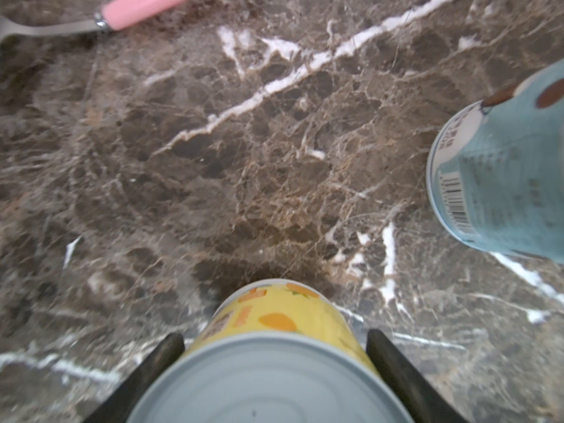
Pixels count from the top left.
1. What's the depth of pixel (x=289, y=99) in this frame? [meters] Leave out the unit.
0.126
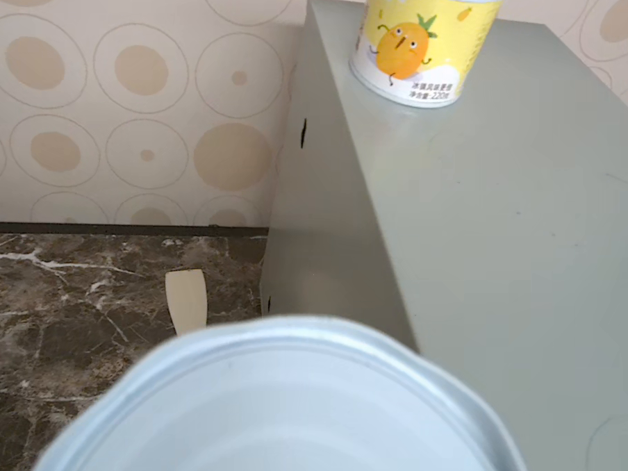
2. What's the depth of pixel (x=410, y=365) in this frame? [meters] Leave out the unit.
0.089
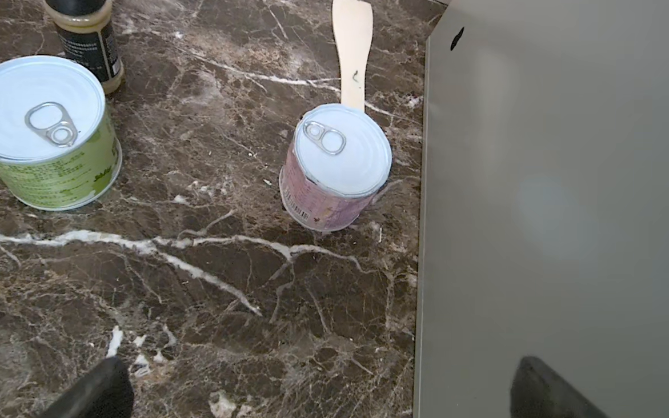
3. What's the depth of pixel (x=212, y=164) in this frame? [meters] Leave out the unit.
0.307
